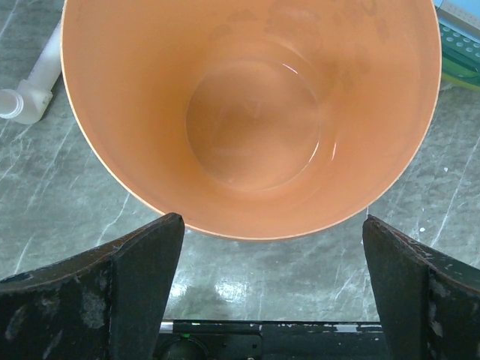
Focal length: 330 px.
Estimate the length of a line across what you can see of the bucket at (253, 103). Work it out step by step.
Physical size ≈ 21.7 cm
Opposite edges: (77, 120), (430, 120)
Apparent size = 430 − 77 = 353 px
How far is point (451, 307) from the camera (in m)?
0.07
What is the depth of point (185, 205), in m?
0.23
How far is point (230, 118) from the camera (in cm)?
43.5
